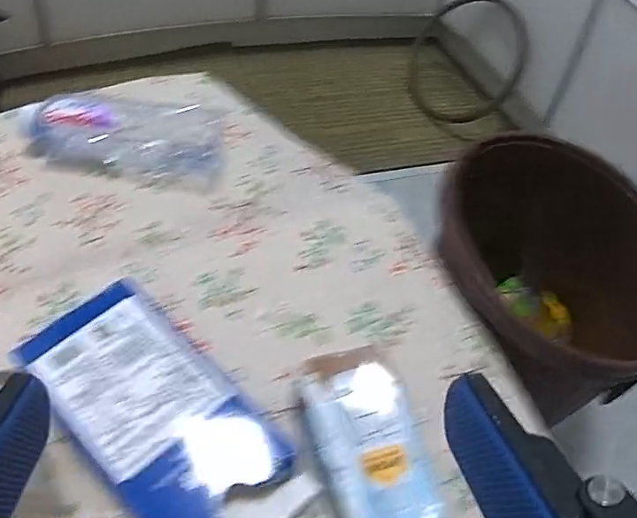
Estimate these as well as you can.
* **farther of the spot at column 618, row 331 and the spot at column 232, row 181:** The spot at column 618, row 331.
* **further back: the spot at column 433, row 217 or the spot at column 0, row 267:** The spot at column 433, row 217.
* **direct distance the spot at column 366, row 48–the spot at column 232, row 181:** 77 centimetres.
* **estimated 3D distance, the spot at column 433, row 217 to the spot at column 618, row 331:** 36 centimetres.
* **the spot at column 366, row 48 distance from lens:** 108 centimetres.
* **distance from camera to the spot at column 296, row 455:** 28 centimetres.
* **estimated 3D distance, the spot at column 0, row 267 to the spot at column 432, row 405:** 32 centimetres.
